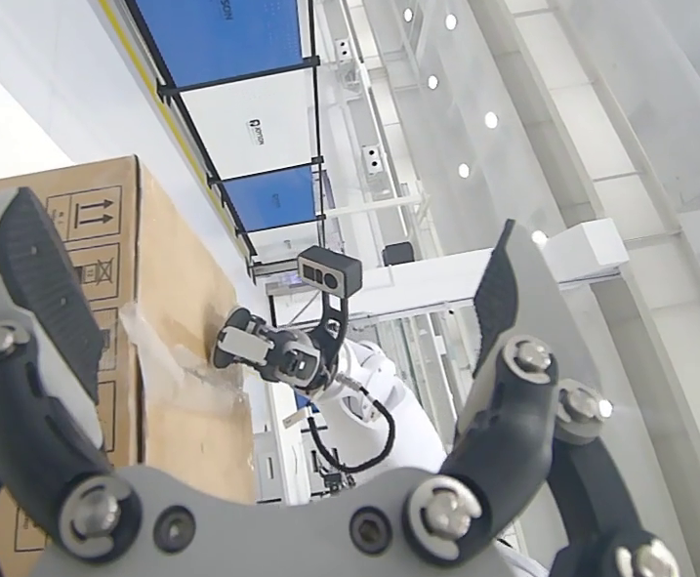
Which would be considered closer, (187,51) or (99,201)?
(99,201)

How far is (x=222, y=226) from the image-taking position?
16.381 feet

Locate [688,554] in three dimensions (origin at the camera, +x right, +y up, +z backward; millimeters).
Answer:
(3840, -3017, -6154)

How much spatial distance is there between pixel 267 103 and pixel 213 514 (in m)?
3.79

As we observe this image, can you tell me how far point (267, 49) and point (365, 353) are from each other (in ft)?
9.66

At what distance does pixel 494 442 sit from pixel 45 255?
0.303 feet

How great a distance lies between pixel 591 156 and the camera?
6322 mm

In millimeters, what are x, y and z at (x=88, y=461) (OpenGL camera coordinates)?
(-40, -27, -71)

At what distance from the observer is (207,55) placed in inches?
111.84

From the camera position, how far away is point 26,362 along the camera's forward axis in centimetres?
7.2

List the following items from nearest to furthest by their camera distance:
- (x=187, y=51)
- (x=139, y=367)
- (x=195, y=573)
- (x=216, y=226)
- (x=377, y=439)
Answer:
(x=195, y=573)
(x=139, y=367)
(x=377, y=439)
(x=187, y=51)
(x=216, y=226)

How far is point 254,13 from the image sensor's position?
2605 mm

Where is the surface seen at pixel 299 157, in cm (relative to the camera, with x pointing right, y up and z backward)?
(-47.2, 126.5, -440.7)

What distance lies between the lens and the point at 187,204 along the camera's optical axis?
361.3 cm

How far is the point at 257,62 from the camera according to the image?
3019 mm

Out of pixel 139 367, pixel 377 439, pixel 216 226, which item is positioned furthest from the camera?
pixel 216 226

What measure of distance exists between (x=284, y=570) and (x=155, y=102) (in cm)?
346.7

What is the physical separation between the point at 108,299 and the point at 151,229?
5.3 centimetres

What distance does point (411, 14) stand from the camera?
9.14 metres

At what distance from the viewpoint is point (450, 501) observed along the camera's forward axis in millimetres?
70

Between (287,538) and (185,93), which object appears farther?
(185,93)

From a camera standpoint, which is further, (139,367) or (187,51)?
(187,51)

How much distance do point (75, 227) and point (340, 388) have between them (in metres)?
0.37
